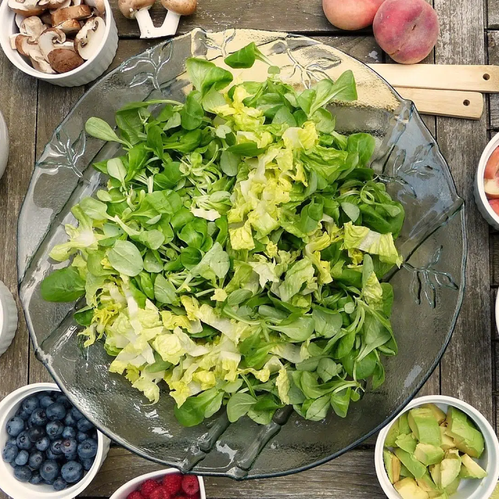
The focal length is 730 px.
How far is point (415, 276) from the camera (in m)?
0.515
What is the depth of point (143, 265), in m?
0.482
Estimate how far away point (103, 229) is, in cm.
49.2
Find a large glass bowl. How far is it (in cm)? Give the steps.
Location: (411, 282)
Endpoints: (32, 338), (454, 189)
Apparent size = sqrt((454 - 32)^2 + (338 - 189)^2) = 448 px
Physical size ≈ 31.9 cm
Distance from the camera = focal length * physical size / apparent size = 730 * 31.9 / 448 = 52.0 cm
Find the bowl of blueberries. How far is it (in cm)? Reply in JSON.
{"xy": [42, 445], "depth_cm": 59.1}
